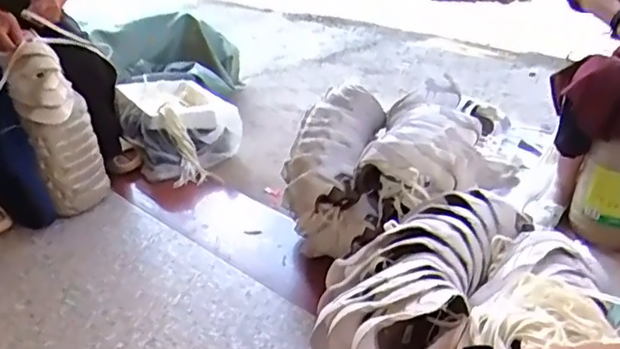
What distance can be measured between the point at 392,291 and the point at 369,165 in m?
0.329

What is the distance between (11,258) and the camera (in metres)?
1.340

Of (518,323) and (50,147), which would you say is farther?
(50,147)

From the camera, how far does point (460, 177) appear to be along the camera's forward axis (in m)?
1.123

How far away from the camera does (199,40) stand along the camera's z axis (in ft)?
7.010

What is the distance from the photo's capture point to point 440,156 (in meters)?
1.100

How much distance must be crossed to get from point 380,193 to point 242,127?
0.816m

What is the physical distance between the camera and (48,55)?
130.2 cm

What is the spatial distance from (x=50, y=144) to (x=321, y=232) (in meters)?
0.701

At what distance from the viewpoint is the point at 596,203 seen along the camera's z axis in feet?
4.879

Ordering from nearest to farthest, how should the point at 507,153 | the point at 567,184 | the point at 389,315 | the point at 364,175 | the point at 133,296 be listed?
the point at 389,315, the point at 364,175, the point at 133,296, the point at 567,184, the point at 507,153

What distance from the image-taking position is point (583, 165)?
58.90 inches

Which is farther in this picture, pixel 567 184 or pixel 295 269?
pixel 567 184

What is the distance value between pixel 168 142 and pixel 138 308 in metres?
0.596

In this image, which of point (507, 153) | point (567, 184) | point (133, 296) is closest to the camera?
point (133, 296)

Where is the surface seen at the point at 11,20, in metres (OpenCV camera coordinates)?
(-0.676, -0.349, 1.279)

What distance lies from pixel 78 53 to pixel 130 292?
61.0 cm

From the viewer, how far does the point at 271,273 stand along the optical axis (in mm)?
1274

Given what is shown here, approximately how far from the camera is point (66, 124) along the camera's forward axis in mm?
1382

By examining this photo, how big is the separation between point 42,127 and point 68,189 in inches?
7.20

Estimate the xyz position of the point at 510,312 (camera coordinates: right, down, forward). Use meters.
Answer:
(0.264, 0.182, 0.740)

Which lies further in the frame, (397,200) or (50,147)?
(50,147)

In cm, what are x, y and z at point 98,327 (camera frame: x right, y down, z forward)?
(-42.2, 30.6, 113.5)
